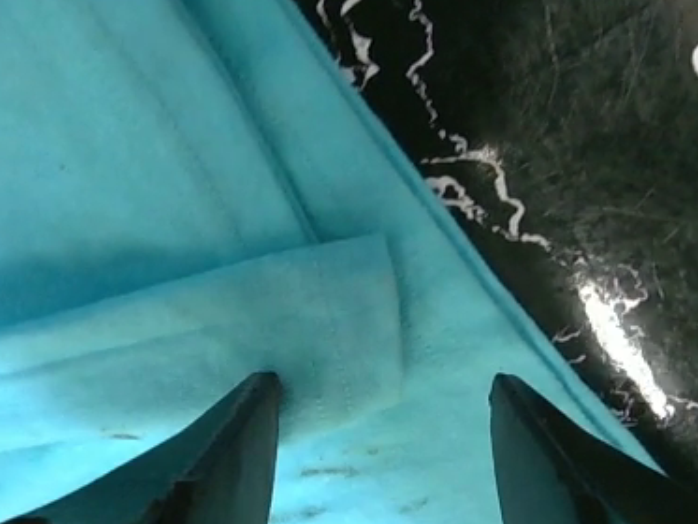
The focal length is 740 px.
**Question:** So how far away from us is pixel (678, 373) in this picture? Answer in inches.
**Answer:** That's 6.9in.

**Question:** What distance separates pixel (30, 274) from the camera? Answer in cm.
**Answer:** Estimated at 14.6cm.

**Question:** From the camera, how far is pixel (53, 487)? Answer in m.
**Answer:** I'd say 0.180m.

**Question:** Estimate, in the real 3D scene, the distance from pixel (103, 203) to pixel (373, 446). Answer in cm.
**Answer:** I get 8.8cm.

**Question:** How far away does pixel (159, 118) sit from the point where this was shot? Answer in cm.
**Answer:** Roughly 12.7cm.

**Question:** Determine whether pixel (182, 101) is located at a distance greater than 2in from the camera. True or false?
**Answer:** true

